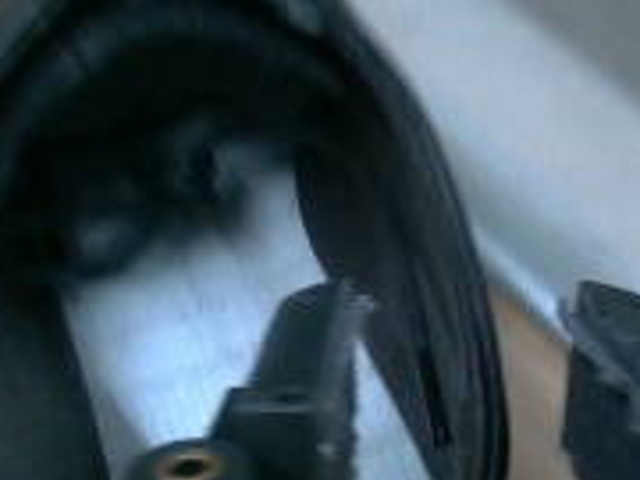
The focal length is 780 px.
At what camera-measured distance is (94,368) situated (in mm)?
192

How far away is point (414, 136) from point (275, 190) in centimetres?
8.2

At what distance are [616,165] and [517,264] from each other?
48 millimetres

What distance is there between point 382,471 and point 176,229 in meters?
0.084

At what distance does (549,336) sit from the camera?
19.5cm

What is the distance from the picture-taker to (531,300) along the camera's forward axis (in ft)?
0.660

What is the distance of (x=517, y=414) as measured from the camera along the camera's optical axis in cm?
18.4

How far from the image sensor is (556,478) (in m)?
0.175

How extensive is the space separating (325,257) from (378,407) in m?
0.041

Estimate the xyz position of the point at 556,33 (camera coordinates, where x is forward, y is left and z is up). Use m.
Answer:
(0.255, -0.078, 0.067)

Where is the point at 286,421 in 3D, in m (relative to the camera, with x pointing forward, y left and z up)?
(0.074, 0.003, -0.018)

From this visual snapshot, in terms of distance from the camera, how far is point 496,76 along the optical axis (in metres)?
0.245

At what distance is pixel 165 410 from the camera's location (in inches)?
7.33

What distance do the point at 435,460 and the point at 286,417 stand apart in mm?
111

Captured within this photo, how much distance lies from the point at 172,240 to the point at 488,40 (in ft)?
0.401

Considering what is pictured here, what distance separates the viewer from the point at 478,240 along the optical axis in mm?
212

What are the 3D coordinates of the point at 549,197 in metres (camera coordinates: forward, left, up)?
(0.219, -0.066, 0.012)

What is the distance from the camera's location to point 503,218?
0.216 meters
